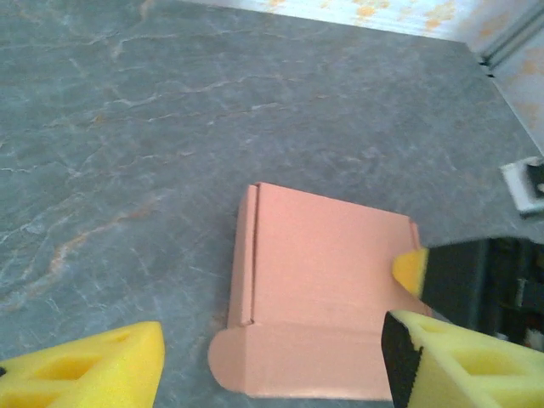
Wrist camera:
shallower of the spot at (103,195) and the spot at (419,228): The spot at (103,195)
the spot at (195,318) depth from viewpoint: 23.3 centimeters
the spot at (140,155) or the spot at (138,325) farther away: The spot at (140,155)
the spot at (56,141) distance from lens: 25.1 centimeters
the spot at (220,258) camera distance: 25.8 centimeters
